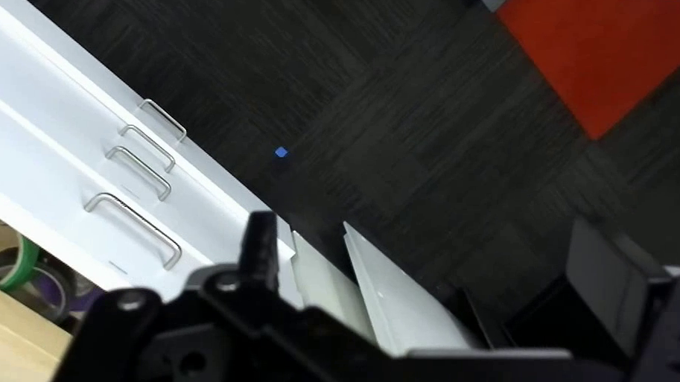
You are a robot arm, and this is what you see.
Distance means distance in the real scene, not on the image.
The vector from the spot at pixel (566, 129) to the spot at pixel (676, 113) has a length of 0.31 m.
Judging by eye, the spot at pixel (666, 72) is 1.43 m from the camera.
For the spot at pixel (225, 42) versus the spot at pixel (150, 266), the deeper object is the spot at pixel (225, 42).
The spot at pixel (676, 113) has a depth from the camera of 1.48 m.
